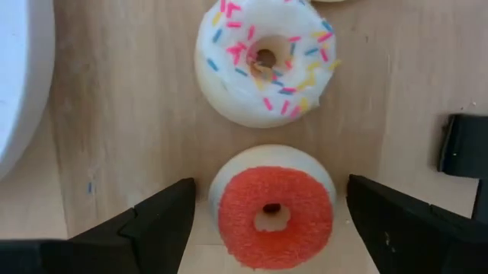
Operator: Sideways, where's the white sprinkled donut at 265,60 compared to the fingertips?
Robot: 3 millimeters left.
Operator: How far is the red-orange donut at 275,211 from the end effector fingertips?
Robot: Approx. 15 millimeters.
